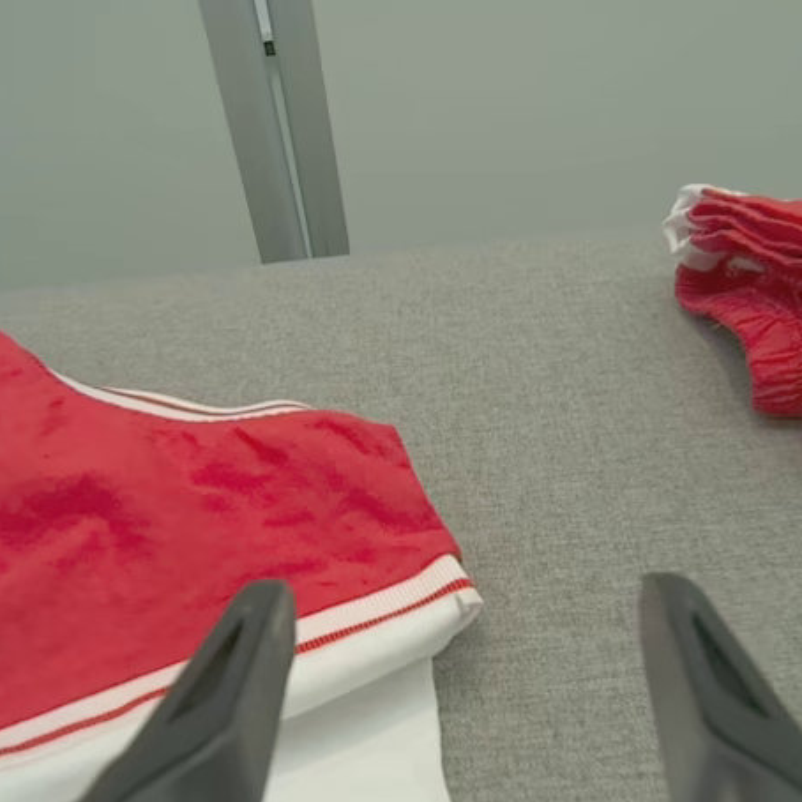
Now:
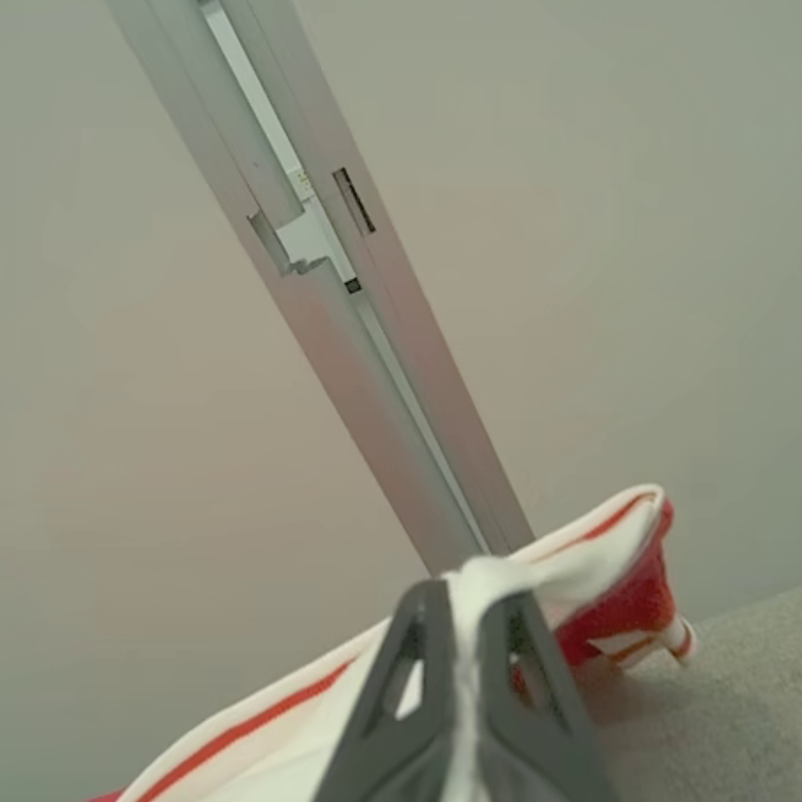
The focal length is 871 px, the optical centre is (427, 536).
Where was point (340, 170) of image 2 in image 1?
out of view
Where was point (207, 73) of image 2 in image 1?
out of view
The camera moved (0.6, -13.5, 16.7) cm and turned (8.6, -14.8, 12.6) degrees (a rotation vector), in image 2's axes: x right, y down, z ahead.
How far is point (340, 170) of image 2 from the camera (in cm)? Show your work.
Same point in image 1: out of view, so can't triangulate
Depth ≈ 46.5 cm
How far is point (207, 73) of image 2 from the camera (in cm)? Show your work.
Same point in image 1: out of view, so can't triangulate
Depth ≈ 44.2 cm
